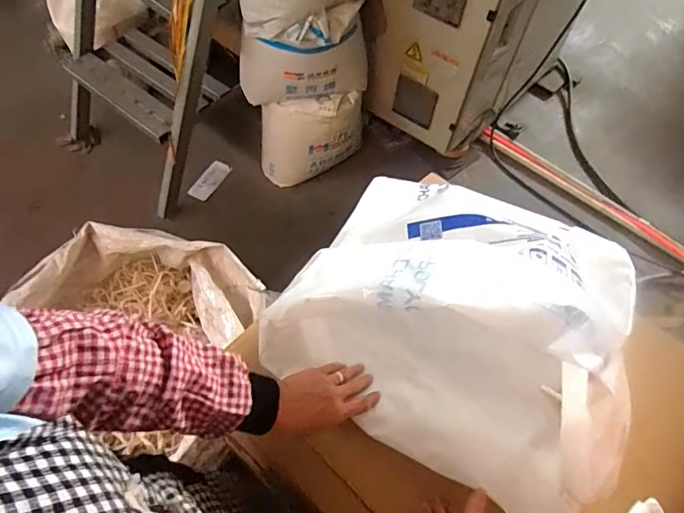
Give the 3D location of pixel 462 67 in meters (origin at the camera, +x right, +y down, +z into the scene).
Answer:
(0.341, -0.538, 1.365)

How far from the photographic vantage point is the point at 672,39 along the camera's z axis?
5.850 ft

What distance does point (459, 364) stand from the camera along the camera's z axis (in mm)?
711

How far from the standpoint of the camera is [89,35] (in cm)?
142.2

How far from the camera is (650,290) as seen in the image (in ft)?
5.99

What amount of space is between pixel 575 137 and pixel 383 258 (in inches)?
73.47

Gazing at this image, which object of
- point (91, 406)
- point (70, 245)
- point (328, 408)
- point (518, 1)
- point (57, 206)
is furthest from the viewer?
point (57, 206)

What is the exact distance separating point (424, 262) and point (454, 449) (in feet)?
0.92

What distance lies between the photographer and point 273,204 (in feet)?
6.20

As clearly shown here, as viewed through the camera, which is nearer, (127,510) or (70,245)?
(127,510)

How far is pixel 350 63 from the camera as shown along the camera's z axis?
1420 millimetres

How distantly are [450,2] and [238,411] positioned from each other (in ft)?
3.78

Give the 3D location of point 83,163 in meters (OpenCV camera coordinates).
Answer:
(-0.945, -0.341, 1.708)

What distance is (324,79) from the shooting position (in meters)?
1.43

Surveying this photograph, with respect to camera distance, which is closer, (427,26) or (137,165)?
(427,26)

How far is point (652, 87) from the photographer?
1899mm

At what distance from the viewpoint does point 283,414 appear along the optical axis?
549 millimetres

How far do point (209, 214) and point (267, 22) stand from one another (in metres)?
0.84

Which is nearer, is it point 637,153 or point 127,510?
point 127,510

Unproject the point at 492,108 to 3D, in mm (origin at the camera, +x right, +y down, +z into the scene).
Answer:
(548, -541, 1761)

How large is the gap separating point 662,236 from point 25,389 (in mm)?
2112

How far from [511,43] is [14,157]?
164.4 centimetres

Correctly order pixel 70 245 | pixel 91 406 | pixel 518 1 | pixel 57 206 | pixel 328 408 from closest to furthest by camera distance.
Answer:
pixel 91 406 < pixel 328 408 < pixel 70 245 < pixel 518 1 < pixel 57 206
